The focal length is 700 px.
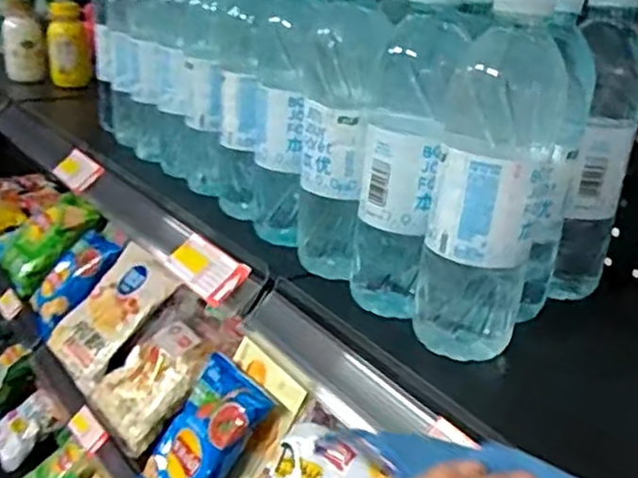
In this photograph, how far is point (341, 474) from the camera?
0.684 m

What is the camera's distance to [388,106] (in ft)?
1.471

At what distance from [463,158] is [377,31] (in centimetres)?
11.0

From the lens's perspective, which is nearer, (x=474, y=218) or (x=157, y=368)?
(x=474, y=218)

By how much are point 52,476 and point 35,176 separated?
0.744 m

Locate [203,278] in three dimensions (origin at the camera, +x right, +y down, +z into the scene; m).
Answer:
(-0.092, 0.032, 0.552)

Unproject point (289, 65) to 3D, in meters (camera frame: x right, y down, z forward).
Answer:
(-0.022, -0.128, 0.527)

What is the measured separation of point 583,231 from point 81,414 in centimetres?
76.1

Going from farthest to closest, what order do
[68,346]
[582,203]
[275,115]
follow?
[68,346] → [275,115] → [582,203]

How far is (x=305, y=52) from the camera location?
19.82 inches

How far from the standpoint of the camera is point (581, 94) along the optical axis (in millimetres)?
439

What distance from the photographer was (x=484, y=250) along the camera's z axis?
1.319 feet

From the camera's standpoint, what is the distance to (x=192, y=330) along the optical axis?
99.3cm

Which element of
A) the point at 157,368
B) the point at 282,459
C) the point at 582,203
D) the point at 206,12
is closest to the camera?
the point at 582,203

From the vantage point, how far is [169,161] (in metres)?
0.729

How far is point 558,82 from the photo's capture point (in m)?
0.391

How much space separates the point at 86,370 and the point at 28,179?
88.3 cm

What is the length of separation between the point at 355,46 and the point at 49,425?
1.481 meters

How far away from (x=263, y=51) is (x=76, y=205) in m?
0.909

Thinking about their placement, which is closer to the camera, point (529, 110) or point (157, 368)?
point (529, 110)

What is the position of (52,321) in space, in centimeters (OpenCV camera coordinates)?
(-45.4, 14.1, 116.8)

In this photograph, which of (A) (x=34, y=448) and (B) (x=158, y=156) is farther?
(A) (x=34, y=448)

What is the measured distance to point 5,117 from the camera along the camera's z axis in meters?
1.009
